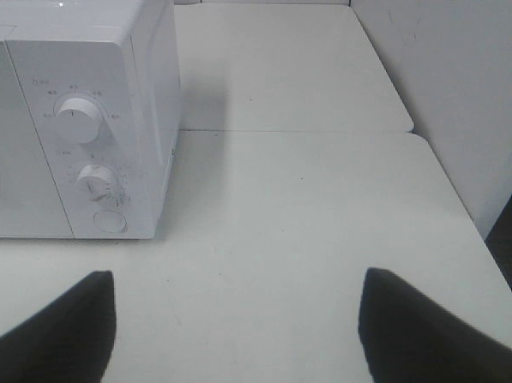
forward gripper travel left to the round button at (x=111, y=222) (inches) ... 13.2
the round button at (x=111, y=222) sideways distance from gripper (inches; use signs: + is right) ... -5.3
